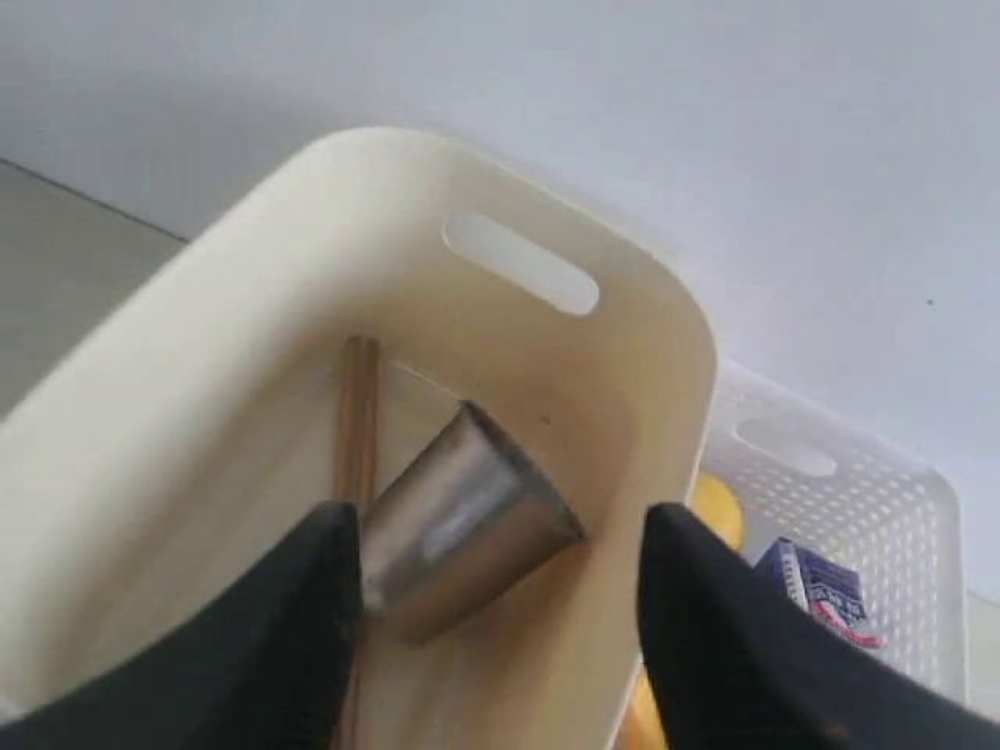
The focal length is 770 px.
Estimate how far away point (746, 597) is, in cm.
8.8
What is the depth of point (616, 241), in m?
0.322
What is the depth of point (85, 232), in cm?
42.4
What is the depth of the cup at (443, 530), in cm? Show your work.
Real span ≈ 6.3 cm
Endpoints: (403, 472), (492, 600)
Apparent span = √((492 − 403)² + (600 − 472)²) = 156 px
Depth = focal length × real span / apparent span = 770 × 6.3 / 156 = 31.1 cm
